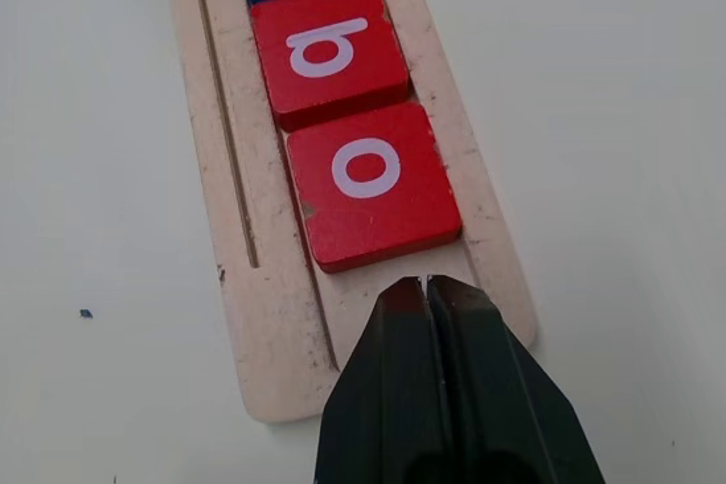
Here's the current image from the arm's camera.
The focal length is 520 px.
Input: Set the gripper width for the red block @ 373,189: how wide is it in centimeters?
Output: 3.4 cm.
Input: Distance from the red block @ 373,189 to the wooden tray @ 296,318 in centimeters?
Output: 3.4 cm.
